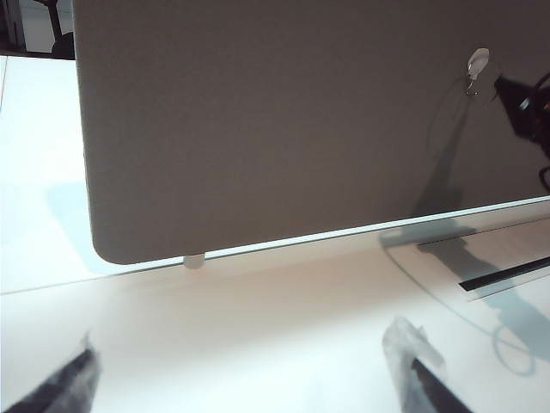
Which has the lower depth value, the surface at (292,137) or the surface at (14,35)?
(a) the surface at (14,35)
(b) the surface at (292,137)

(b) the surface at (292,137)

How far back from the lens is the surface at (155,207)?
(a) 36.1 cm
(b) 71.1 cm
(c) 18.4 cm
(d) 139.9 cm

(a) 36.1 cm

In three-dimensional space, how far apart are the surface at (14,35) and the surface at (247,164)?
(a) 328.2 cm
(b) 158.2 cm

(a) 328.2 cm

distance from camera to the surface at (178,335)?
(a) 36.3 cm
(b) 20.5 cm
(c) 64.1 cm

(a) 36.3 cm

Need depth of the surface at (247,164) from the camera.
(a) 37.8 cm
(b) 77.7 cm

(a) 37.8 cm

